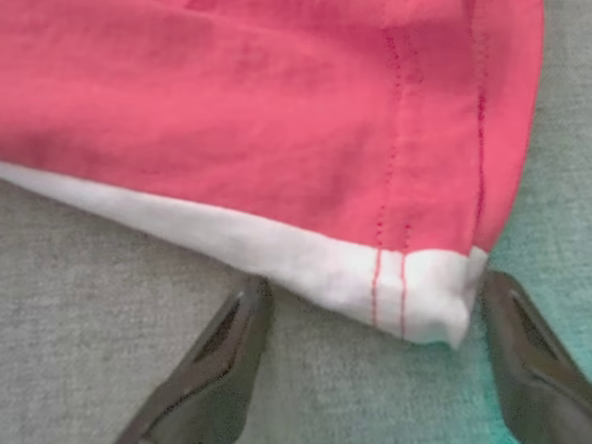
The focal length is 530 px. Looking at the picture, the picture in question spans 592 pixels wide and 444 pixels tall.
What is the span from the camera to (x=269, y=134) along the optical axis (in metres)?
0.117

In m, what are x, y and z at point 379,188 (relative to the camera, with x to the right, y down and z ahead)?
(0.018, -0.007, 0.111)

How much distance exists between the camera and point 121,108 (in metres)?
0.122

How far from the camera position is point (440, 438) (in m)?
0.095

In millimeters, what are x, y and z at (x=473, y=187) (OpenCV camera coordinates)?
(37, -7, 108)

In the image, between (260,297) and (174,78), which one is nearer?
(260,297)

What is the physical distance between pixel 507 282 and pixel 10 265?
10.3 cm

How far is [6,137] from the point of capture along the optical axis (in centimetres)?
12.0

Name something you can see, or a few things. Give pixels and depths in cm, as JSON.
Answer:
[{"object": "garment", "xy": [217, 68], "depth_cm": 12.7}]

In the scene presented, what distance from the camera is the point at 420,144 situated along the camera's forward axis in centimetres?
11.3

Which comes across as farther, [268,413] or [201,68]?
[201,68]

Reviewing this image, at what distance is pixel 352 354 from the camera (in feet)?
0.336

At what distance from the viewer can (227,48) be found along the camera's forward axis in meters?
0.128

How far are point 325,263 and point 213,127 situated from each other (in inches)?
1.54

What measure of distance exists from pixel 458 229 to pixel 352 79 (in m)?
0.044

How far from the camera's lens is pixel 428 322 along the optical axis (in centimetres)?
9.8

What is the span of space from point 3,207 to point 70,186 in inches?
0.67
